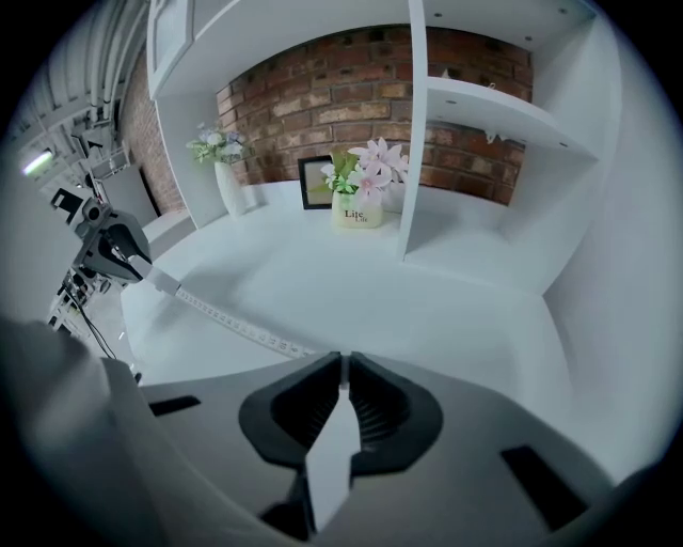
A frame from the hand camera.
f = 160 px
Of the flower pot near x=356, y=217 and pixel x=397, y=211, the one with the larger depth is pixel x=397, y=211.
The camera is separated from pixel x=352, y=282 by 0.23 m.
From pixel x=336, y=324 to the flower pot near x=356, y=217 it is 0.24 m.
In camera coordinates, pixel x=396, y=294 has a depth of 0.21 m.
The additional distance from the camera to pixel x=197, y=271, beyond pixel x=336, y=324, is 0.09 m.
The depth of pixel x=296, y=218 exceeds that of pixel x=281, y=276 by 0.17 m.
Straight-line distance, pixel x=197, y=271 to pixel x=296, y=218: 0.28 m.
